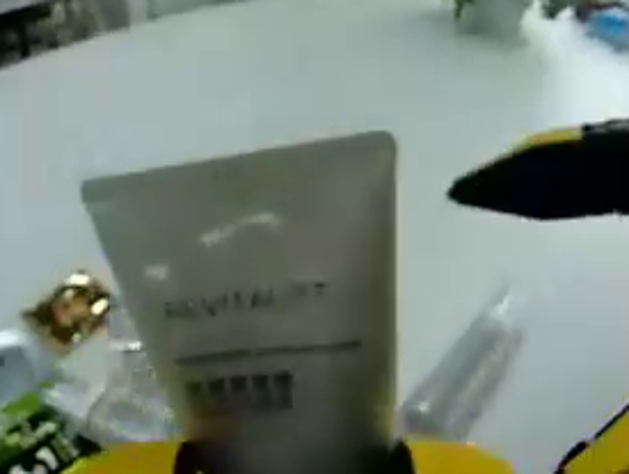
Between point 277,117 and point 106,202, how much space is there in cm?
49.7

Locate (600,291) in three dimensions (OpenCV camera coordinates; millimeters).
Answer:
(226, 44, 335)

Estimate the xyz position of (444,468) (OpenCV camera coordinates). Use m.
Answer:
(0.029, 0.049, 0.093)

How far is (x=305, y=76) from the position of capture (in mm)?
676

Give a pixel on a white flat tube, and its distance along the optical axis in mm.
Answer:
(252, 326), 92 mm

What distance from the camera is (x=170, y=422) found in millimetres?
229

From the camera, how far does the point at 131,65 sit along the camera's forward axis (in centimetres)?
75.4

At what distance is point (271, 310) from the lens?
0.09 m

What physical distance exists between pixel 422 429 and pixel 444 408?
0.02m

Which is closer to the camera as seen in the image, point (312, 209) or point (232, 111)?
point (312, 209)

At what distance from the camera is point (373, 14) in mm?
993

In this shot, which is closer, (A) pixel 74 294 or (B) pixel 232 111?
(A) pixel 74 294

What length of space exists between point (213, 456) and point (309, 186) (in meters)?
0.07

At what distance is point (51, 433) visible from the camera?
24.1cm

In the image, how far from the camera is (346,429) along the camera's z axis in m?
0.10

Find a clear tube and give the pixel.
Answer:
(463,360)

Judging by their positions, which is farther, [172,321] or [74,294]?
[74,294]

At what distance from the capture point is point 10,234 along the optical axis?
39.4cm

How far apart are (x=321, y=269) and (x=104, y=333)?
0.27 metres
